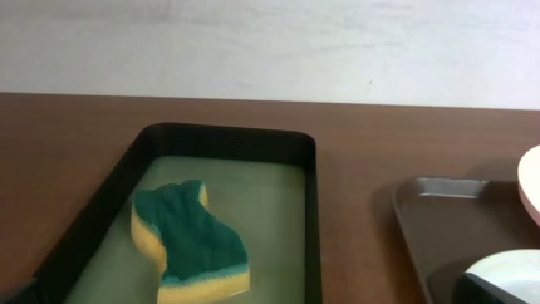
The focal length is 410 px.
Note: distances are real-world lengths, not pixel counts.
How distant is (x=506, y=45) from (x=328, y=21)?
25.6cm

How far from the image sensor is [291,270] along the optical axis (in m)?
0.324

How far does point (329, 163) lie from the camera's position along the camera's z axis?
475 millimetres

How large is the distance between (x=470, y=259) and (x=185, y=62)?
1.485ft

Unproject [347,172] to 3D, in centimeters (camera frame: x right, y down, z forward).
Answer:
(8.6, 2.3, 46.0)

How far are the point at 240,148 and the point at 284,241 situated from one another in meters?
0.140

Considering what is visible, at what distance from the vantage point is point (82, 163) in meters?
0.456

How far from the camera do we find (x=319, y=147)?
1.664 ft

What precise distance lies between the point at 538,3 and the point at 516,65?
0.087 metres

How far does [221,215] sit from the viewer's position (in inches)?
14.97

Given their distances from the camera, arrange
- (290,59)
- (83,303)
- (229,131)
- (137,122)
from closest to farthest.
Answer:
(83,303) → (229,131) → (137,122) → (290,59)

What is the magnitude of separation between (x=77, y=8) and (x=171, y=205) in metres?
0.395

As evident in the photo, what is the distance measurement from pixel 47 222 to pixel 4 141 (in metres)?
0.200

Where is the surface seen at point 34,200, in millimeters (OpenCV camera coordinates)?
(-235, 48, 394)

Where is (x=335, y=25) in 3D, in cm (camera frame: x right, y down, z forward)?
(9.2, -17.7, 57.8)

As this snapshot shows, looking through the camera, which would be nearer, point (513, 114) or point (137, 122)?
point (137, 122)

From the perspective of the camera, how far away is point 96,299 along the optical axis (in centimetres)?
28.8

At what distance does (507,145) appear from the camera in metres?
0.533

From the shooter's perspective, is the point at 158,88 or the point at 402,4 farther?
the point at 158,88

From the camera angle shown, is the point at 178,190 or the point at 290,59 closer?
the point at 178,190

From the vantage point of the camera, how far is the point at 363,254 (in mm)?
350

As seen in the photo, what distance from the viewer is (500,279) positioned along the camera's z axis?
0.316 meters

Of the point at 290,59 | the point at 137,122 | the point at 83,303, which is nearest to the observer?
the point at 83,303
